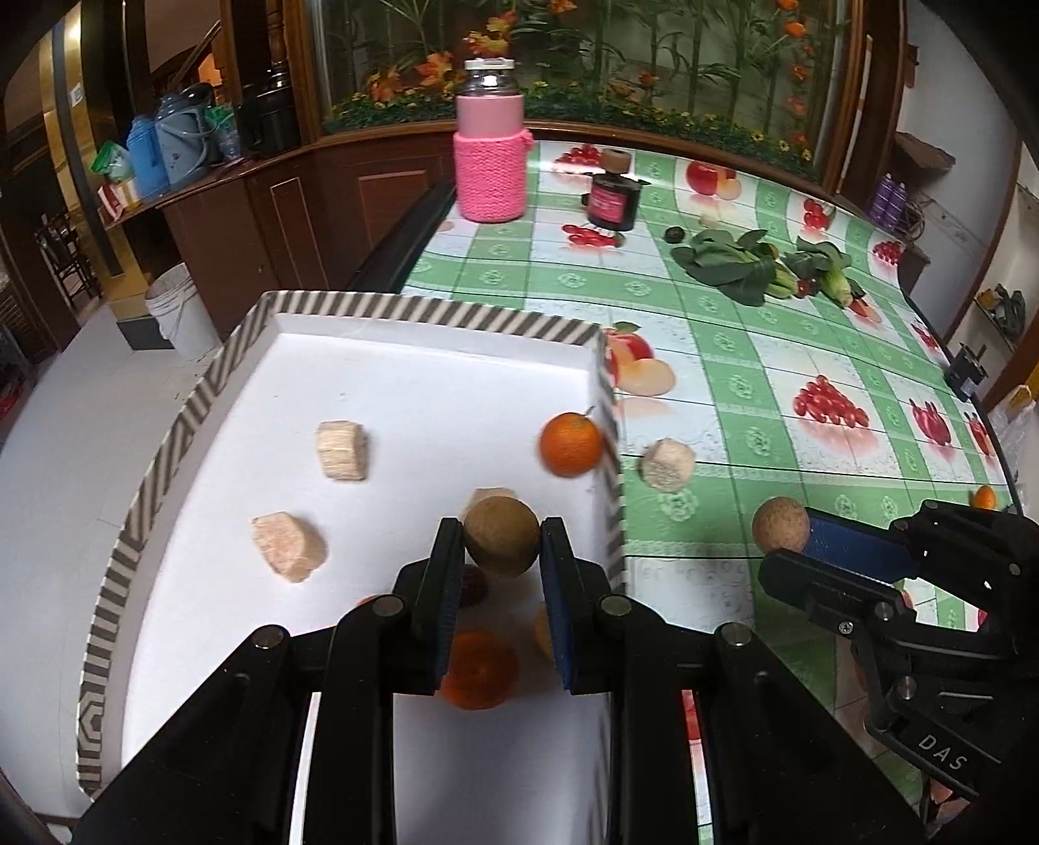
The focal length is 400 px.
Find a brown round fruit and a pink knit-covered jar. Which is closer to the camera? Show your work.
Brown round fruit: at (502, 535), depth ≈ 11.0 cm
Pink knit-covered jar: at (491, 163), depth ≈ 33.7 cm
Compare the depths: 11.0 < 33.7
Closer to the camera: brown round fruit
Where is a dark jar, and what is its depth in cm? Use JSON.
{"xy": [612, 199], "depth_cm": 36.6}
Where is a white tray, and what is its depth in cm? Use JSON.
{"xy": [416, 384], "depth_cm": 23.1}
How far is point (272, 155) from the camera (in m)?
0.889
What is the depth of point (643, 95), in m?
0.858
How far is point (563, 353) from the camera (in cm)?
24.0
